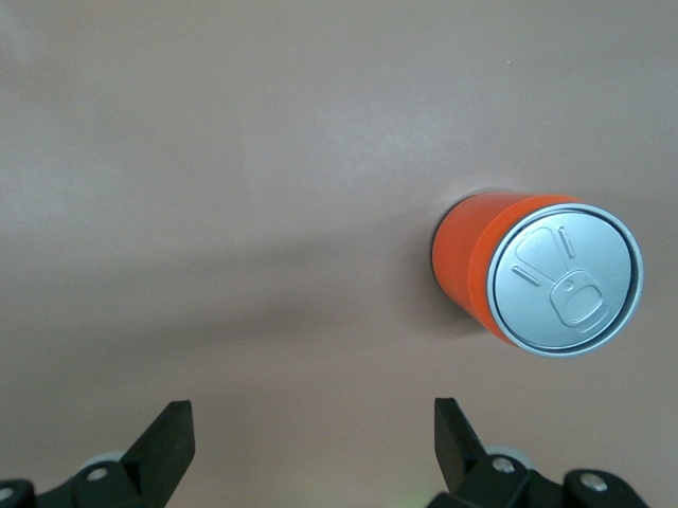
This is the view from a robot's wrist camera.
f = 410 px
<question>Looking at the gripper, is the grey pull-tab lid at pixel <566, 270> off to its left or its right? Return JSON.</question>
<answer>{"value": "right"}</answer>
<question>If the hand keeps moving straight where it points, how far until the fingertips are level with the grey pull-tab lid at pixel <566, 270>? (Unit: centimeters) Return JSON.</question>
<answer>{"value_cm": 25.9}</answer>
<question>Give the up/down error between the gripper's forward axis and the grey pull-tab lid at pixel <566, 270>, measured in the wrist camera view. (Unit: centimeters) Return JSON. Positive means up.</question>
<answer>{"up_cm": 1.4}</answer>
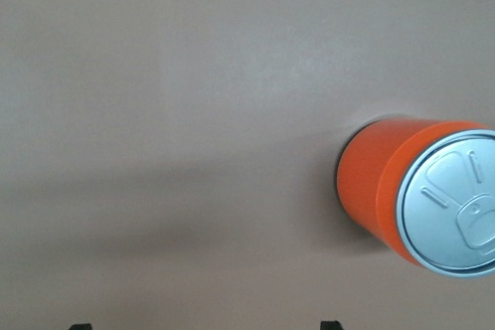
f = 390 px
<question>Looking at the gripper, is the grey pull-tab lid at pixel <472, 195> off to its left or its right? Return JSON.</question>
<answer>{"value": "right"}</answer>
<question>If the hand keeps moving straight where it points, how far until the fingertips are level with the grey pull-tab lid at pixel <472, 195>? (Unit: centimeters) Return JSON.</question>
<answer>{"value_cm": 24.7}</answer>
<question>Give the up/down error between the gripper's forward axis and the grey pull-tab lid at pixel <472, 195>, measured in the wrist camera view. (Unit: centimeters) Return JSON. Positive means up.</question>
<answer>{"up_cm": 2.3}</answer>
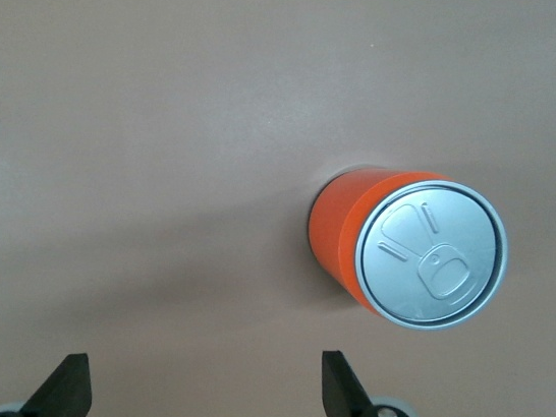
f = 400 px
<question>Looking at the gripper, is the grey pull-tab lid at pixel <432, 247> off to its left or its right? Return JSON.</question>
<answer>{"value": "right"}</answer>
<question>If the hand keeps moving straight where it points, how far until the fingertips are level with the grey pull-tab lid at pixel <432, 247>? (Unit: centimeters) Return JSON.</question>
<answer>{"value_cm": 25.3}</answer>
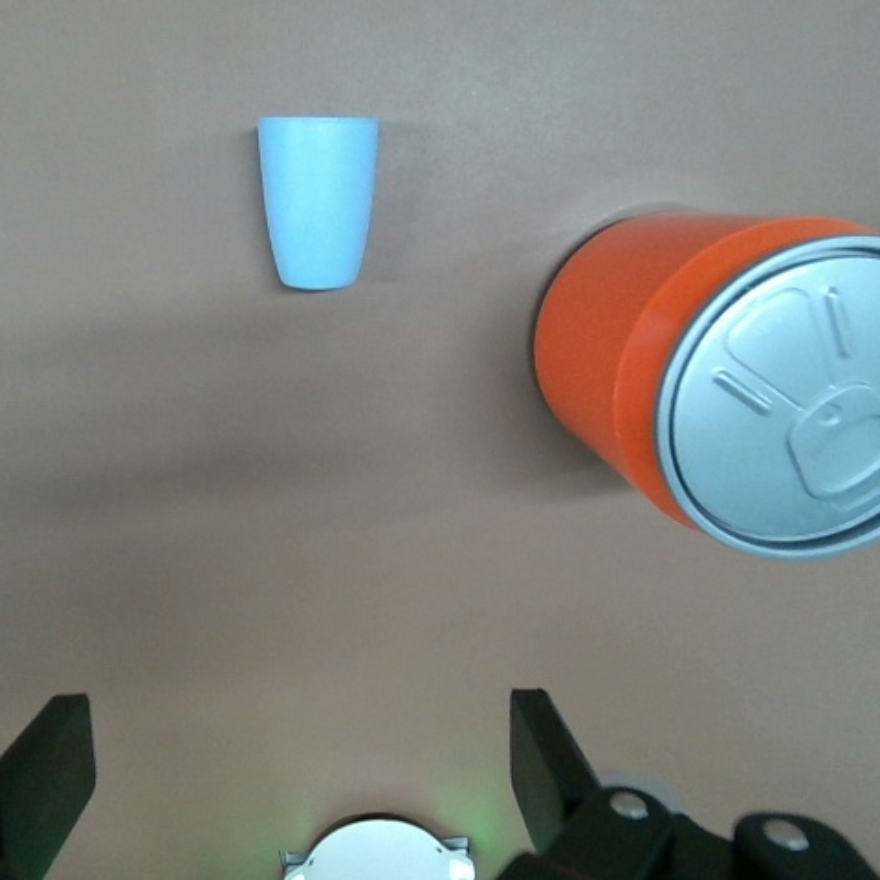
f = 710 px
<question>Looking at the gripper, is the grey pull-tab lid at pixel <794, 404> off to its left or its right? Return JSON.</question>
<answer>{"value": "right"}</answer>
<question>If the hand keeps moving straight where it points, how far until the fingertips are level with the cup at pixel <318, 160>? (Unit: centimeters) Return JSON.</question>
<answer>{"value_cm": 29.6}</answer>
